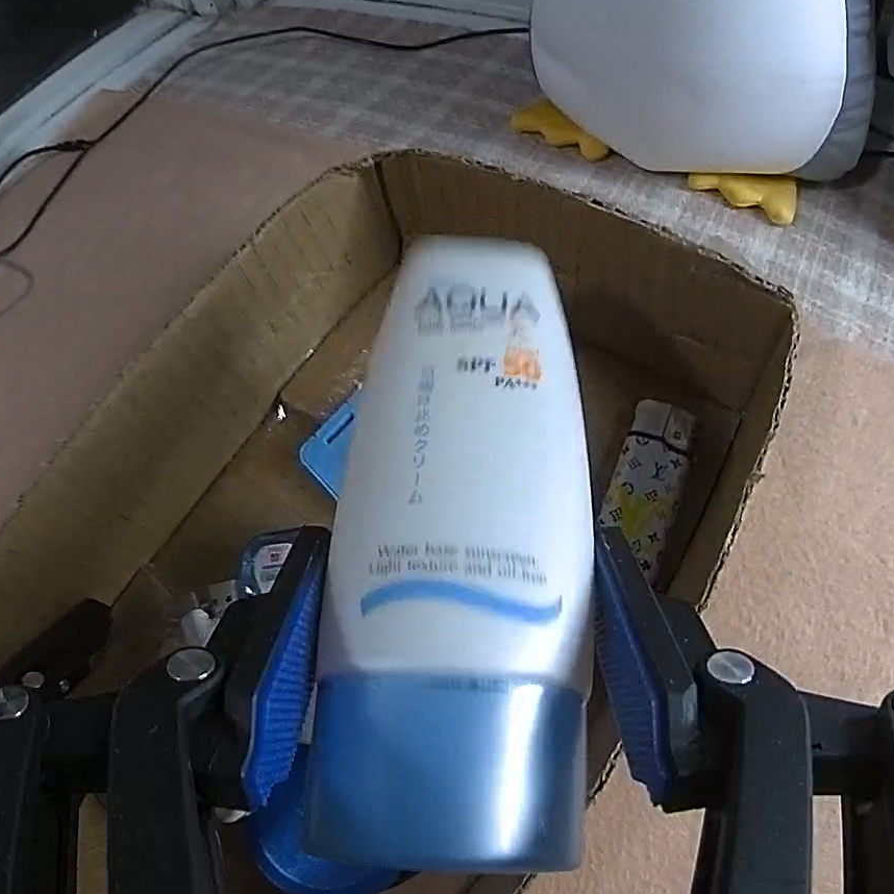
How far away from the viewer does the sunscreen tube at 465,485 sit?
A: 10.5 centimeters
B: 4.8 centimeters
C: 22.8 centimeters
D: 2.2 centimeters
A: 10.5 centimeters
What's the sunscreen tube at 465,485's width?
A: 4.5 centimeters
B: 6.7 centimeters
A: 4.5 centimeters
